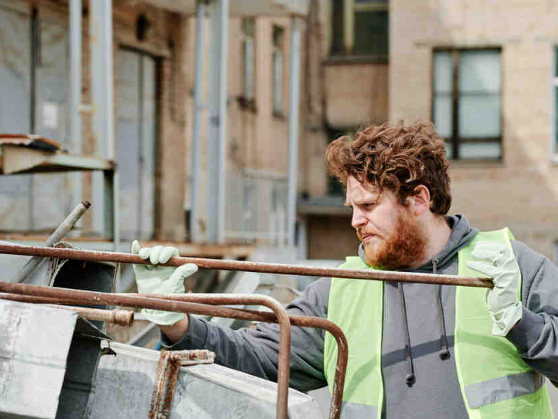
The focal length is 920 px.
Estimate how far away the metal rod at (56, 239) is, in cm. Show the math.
Opposite edges: (87, 201), (18, 282)
Actual span: about 29.9 cm
Span in pixels = sqrt((87 - 18)^2 + (282 - 201)^2) = 106 px
Distance from the camera = focal length * actual span / span in pixels = 920 * 29.9 / 106 = 259.5 cm
